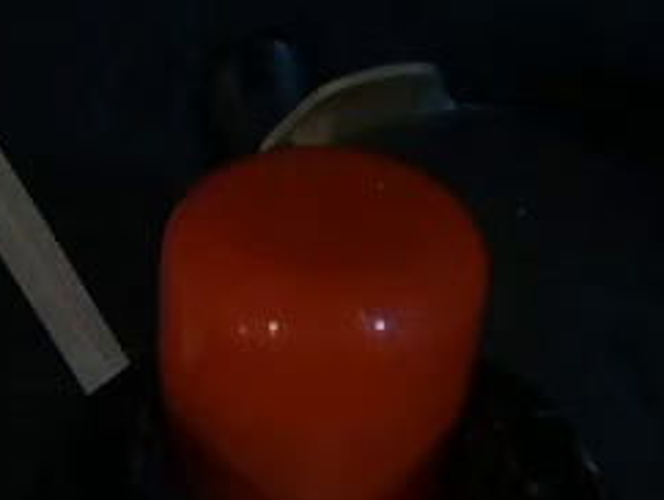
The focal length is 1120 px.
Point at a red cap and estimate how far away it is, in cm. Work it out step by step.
Location: (325, 270)
Edge pixels: (160, 346), (470, 363)
Size in pixels = sqrt((470 - 160)^2 + (363 - 346)^2) = 310 px
Physical size: about 2.3 cm
Distance from the camera = focal length * physical size / size in pixels = 1120 * 2.3 / 310 = 8.3 cm
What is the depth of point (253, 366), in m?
0.078
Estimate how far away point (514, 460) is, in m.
0.081
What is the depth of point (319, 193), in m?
0.083
